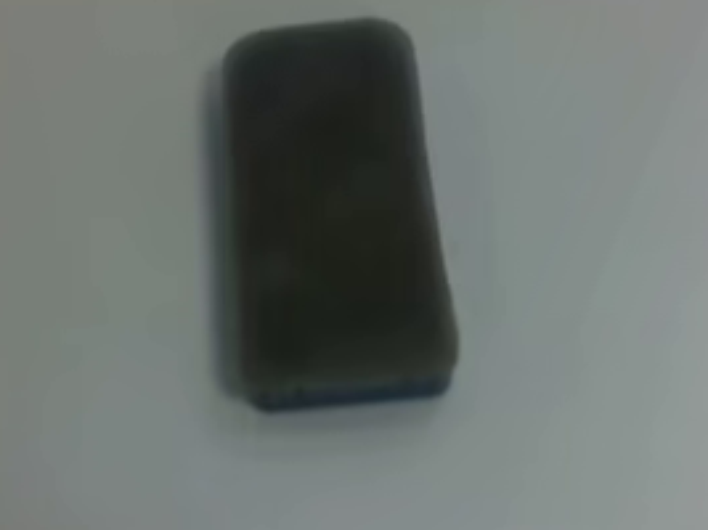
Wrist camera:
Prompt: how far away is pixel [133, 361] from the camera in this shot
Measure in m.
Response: Roughly 0.435 m.

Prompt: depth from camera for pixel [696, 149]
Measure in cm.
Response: The depth is 46.8 cm.

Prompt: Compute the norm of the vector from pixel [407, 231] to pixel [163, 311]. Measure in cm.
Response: Close to 7.1 cm.

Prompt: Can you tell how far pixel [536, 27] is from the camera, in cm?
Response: Estimated at 48.9 cm.

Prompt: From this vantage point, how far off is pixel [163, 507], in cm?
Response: I'd estimate 41.5 cm.

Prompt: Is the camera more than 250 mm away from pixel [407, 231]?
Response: Yes.

